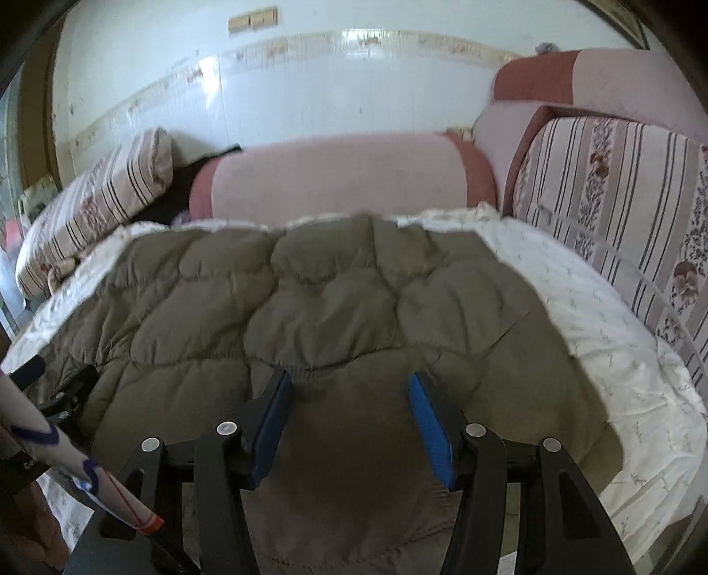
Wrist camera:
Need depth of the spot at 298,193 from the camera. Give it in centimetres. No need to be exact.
59 cm from the camera.
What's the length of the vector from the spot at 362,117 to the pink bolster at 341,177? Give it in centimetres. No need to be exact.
Roughly 35 cm.
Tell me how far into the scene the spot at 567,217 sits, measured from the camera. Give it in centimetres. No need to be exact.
Close to 41 cm.
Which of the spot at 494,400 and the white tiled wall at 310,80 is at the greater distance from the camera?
I'd go with the white tiled wall at 310,80.
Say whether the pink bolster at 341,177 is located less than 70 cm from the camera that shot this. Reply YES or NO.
YES
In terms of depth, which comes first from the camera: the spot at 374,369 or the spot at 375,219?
Looks like the spot at 374,369.
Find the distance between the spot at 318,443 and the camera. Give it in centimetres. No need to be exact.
The depth is 11 cm.
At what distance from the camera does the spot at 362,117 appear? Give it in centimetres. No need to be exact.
73 cm.
